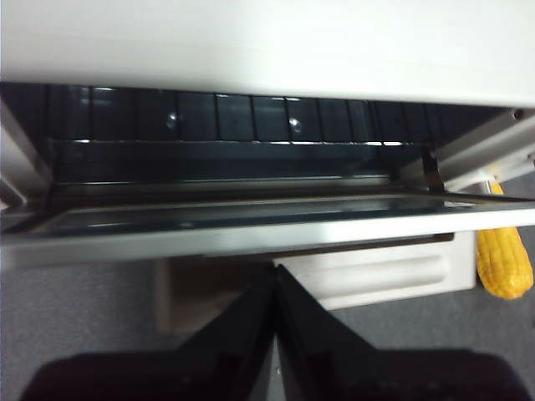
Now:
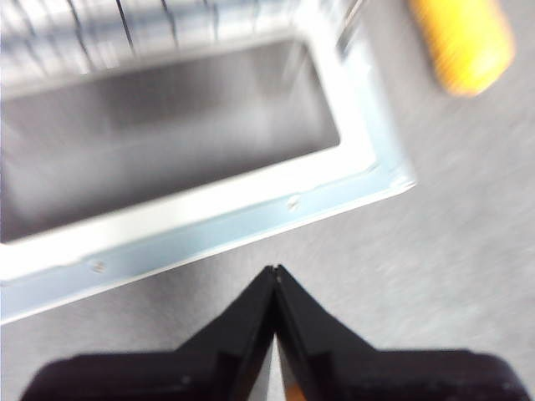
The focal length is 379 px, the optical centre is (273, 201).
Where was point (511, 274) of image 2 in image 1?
out of view
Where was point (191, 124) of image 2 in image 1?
hidden
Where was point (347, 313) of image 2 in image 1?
out of view
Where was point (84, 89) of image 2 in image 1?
hidden
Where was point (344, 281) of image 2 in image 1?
out of view
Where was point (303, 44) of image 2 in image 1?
hidden
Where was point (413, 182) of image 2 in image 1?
hidden
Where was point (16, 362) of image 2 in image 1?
out of view
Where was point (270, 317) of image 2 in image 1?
on the gripper
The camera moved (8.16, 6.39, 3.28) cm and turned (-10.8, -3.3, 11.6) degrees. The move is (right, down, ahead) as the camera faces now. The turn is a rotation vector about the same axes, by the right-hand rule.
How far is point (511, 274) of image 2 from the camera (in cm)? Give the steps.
Same point in image 1: out of view, so can't triangulate
Depth ≈ 32.0 cm
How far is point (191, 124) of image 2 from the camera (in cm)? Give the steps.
Same point in image 1: hidden, so can't triangulate
Depth ≈ 28.2 cm
